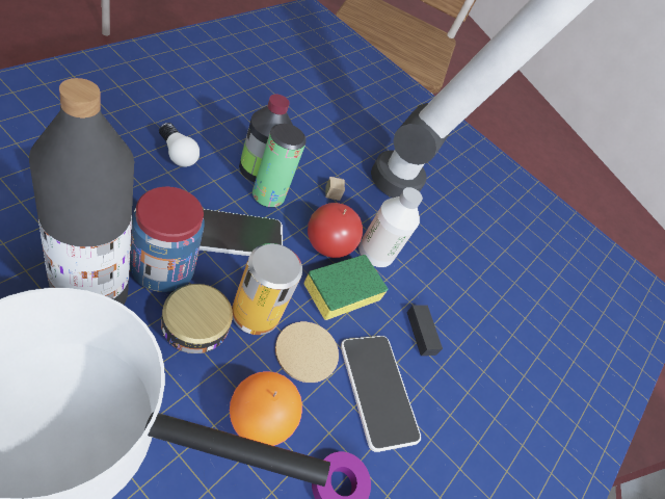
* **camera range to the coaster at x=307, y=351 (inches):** 27.7
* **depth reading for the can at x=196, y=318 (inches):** 25.5
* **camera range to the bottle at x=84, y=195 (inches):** 18.4
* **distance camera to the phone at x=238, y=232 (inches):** 30.8
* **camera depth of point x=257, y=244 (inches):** 30.7
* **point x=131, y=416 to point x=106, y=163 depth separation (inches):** 4.8
